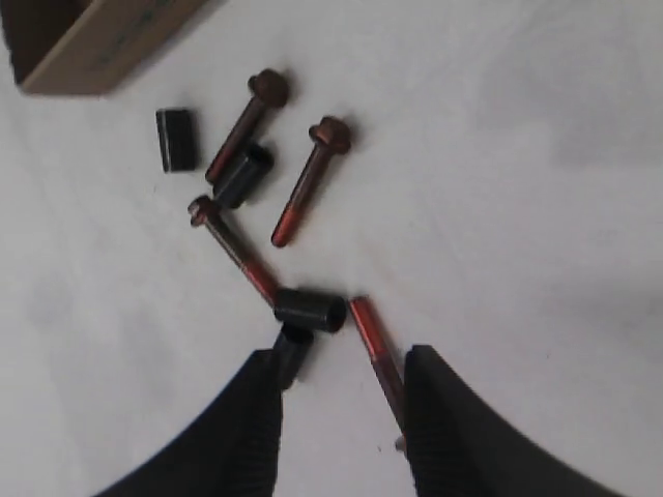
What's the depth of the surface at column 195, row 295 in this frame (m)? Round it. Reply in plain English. 0.31m from the camera.
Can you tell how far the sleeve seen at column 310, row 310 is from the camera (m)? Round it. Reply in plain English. Around 0.24m.
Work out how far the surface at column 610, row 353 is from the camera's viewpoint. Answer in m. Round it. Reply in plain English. Estimated at 0.19m.
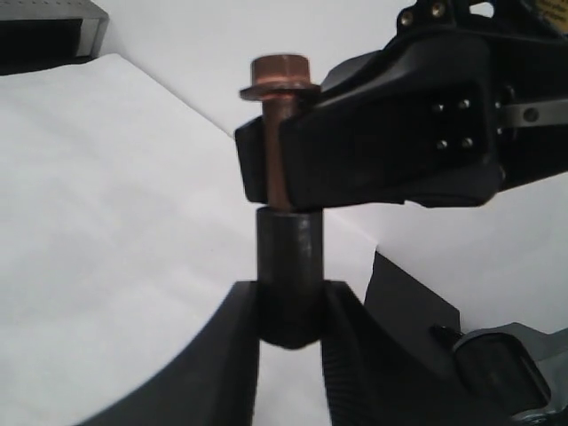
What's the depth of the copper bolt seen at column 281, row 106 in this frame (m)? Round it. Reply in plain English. 0.11m from the camera.
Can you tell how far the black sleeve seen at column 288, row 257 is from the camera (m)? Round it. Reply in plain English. Around 0.11m.
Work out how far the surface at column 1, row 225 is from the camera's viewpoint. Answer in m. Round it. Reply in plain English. Estimated at 0.42m.
